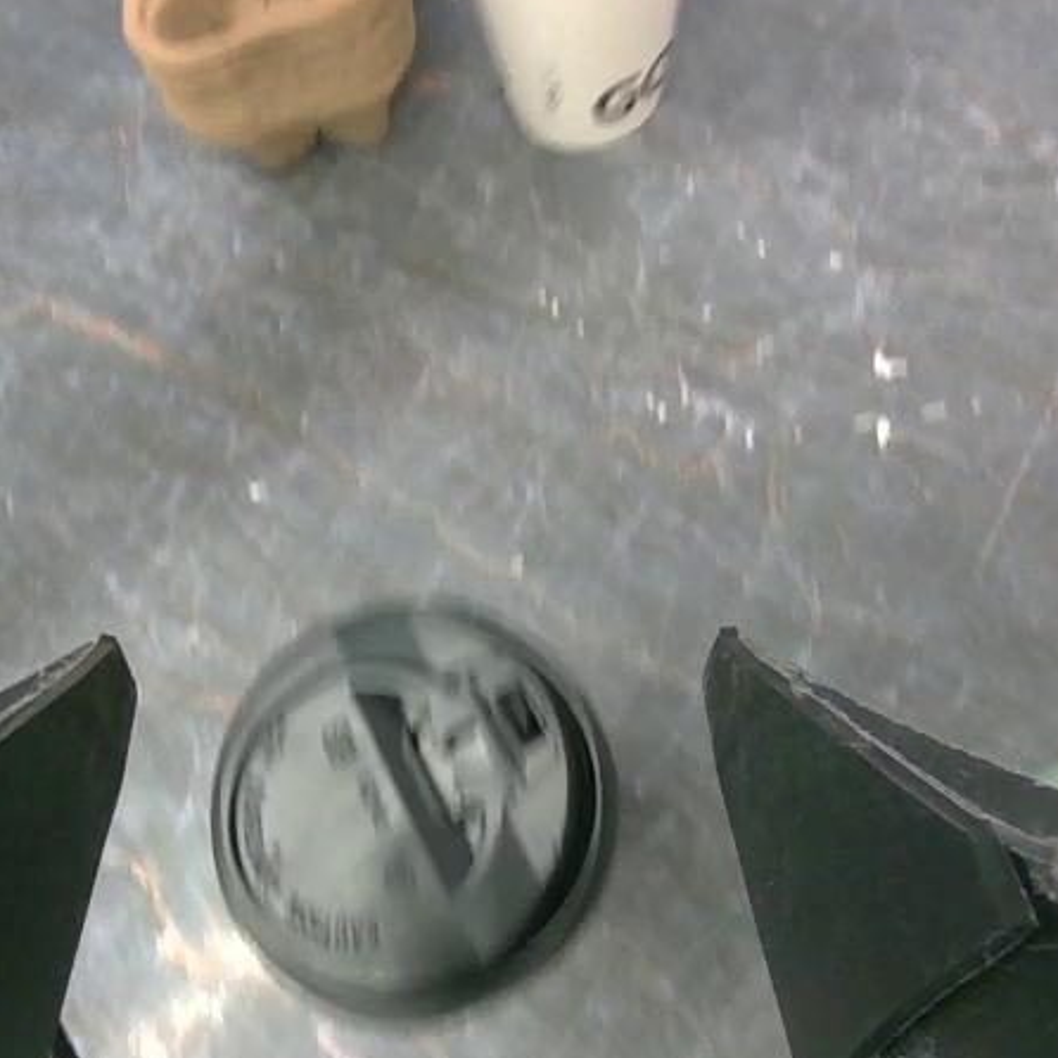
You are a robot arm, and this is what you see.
Q: Find the depth of the round black plastic lid at (413,769). Tell me briefly.
A: I'd say 21.5 cm.
Q: How broad is the round black plastic lid at (413,769)? Tell me briefly.
A: Maybe 8.5 cm.
Q: Tell me the distance from the camera to the cup at (582,27). Tell me briefly.
A: I'd say 35.6 cm.
Q: What distance separates the cup at (582,27) from the round black plastic lid at (413,769)? Tell me briefly.
A: Looks like 27.4 cm.
